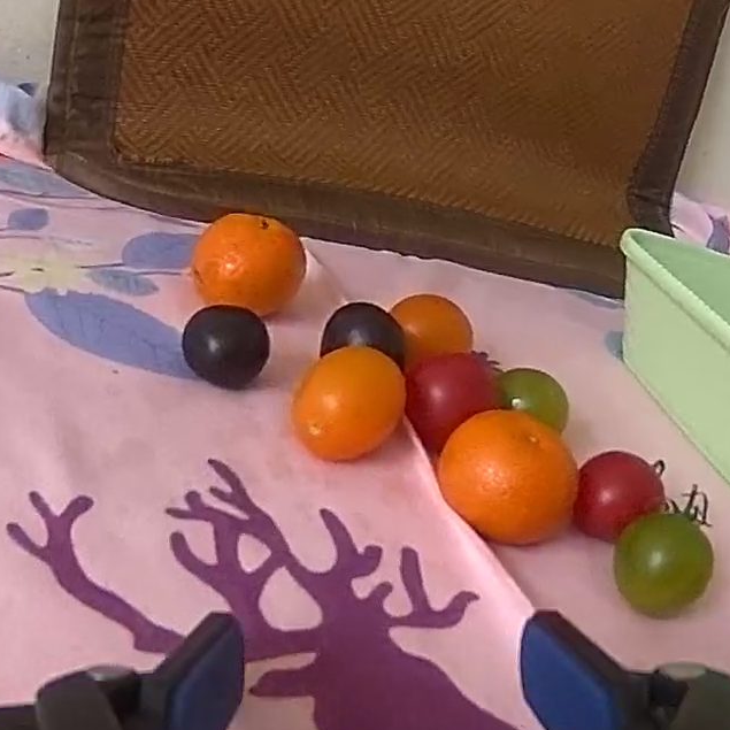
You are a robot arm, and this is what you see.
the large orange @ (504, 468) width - 4 cm
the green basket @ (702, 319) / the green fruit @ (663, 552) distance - 12 cm
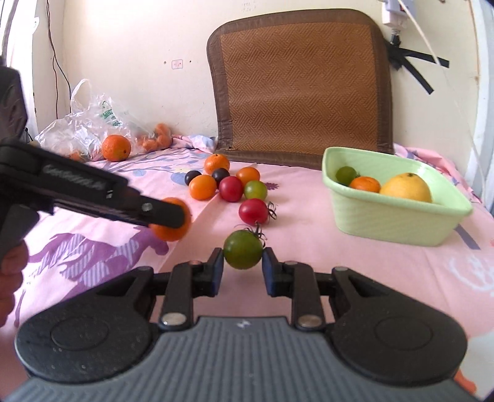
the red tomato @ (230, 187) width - 3 cm
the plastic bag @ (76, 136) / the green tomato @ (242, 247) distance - 59 cm
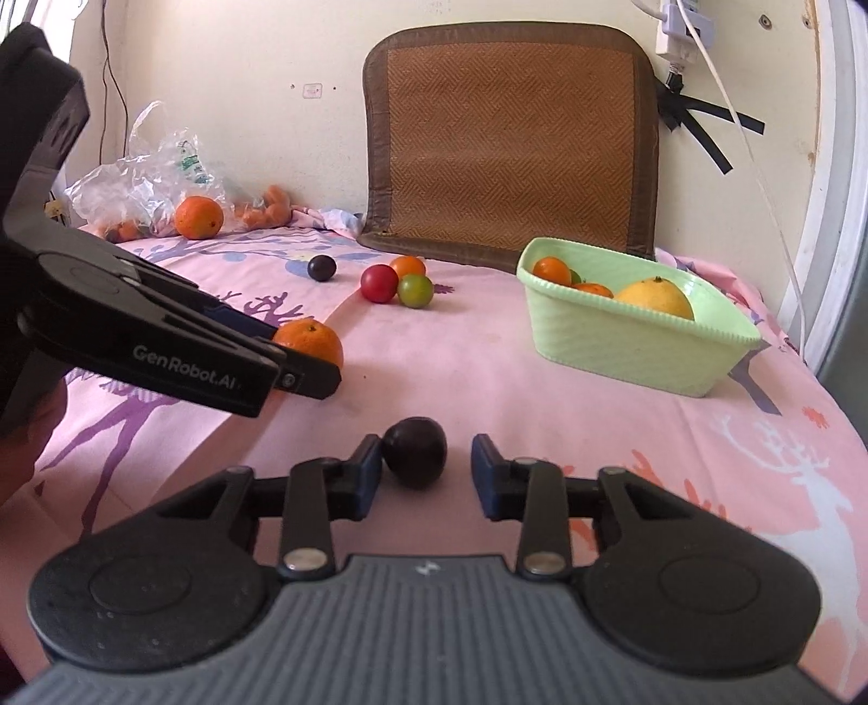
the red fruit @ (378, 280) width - 3 cm
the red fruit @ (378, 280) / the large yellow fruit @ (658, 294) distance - 20 cm
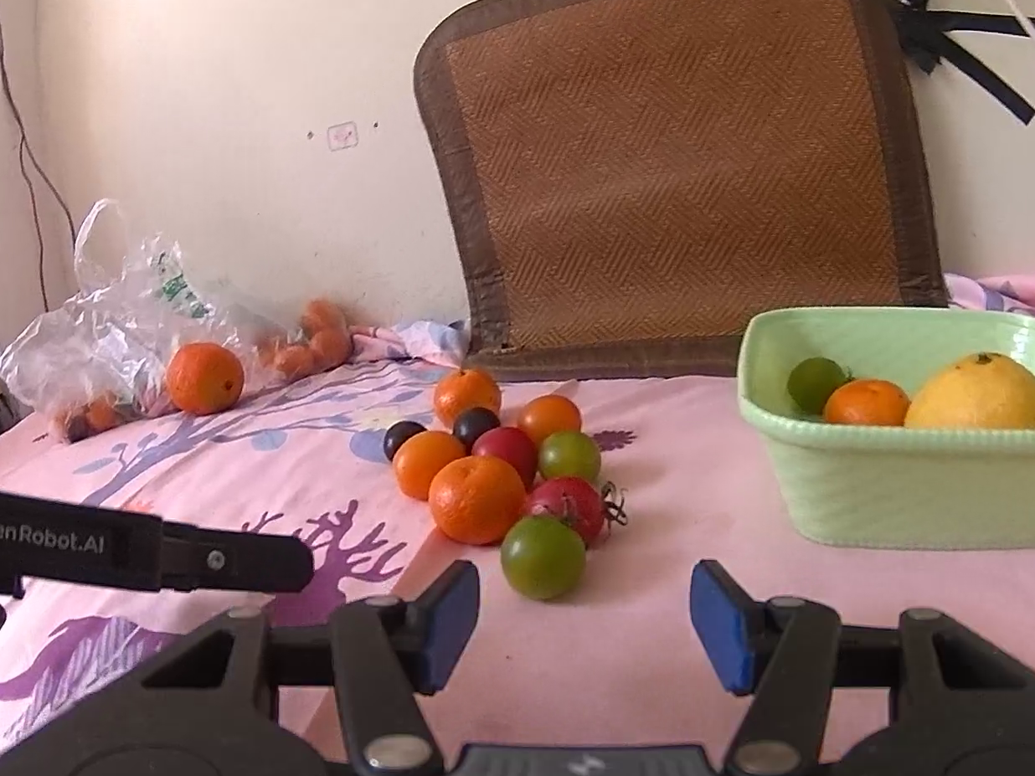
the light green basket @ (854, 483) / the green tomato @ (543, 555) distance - 10 cm
